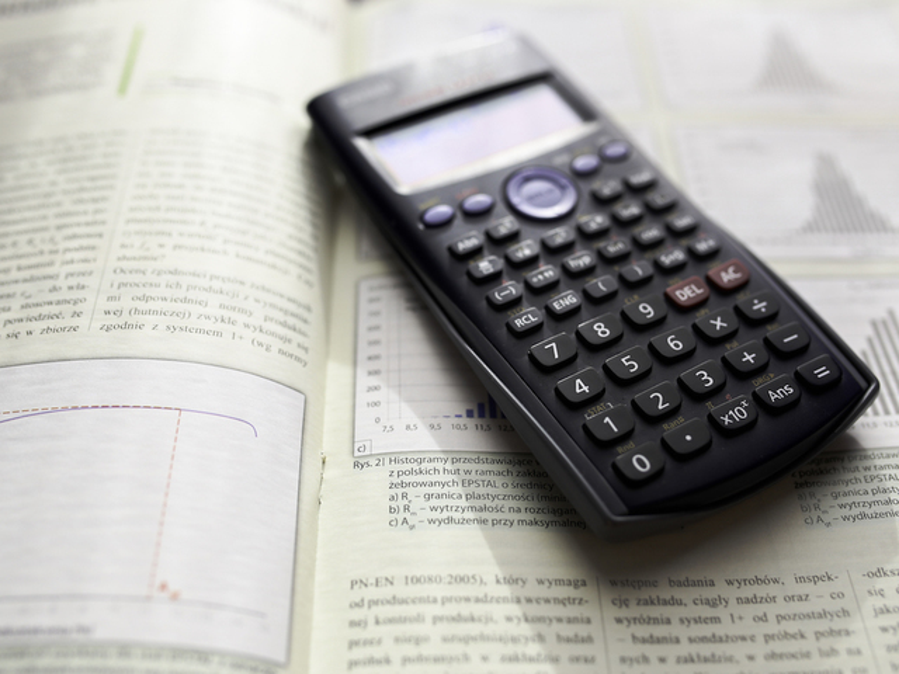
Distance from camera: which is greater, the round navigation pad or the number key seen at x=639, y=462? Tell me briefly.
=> The round navigation pad is the more distant one.
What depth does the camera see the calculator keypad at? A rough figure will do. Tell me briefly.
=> 28 centimetres or so.
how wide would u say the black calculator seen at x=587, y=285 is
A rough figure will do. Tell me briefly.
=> About 8 centimetres.
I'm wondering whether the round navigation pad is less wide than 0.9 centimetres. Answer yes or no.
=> No
